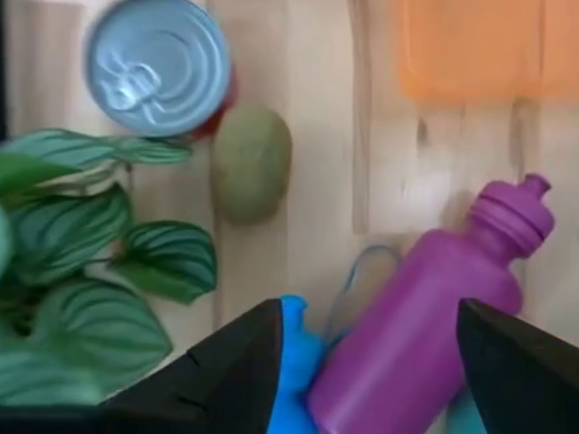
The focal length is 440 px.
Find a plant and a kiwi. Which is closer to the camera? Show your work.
Plant: pixel (23, 283), depth ~ 18.4 cm
Kiwi: pixel (249, 162), depth ~ 24.8 cm
Depths: 18.4 < 24.8
Closer: plant
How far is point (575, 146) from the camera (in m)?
0.300
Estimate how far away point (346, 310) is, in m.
0.298
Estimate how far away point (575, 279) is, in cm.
30.4
